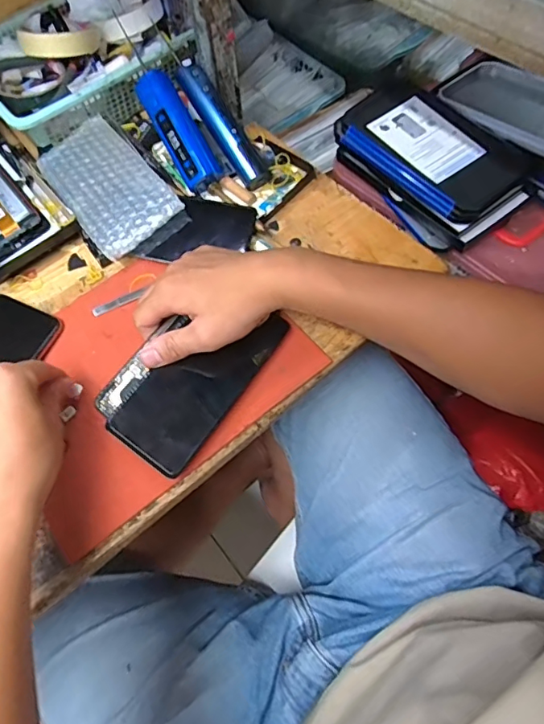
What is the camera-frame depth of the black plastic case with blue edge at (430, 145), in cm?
52.1
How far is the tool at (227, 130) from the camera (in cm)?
53.9
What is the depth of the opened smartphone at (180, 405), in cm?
42.2
